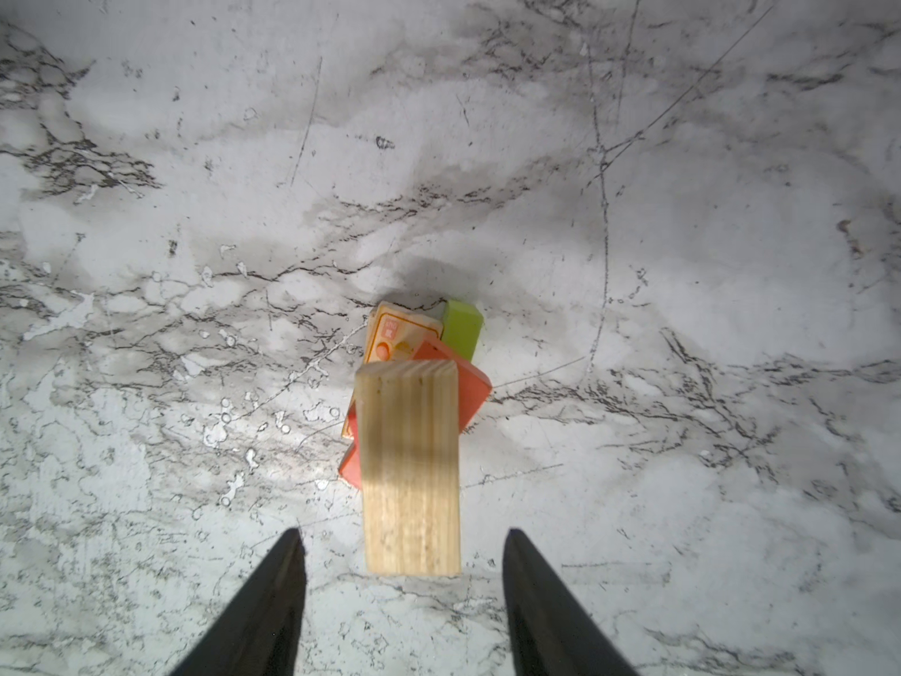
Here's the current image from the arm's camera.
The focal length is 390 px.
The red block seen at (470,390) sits 5.8 cm from the gripper's fingertips.
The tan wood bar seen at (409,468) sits 2.2 cm from the gripper's fingertips.
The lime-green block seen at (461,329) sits 8.9 cm from the gripper's fingertips.
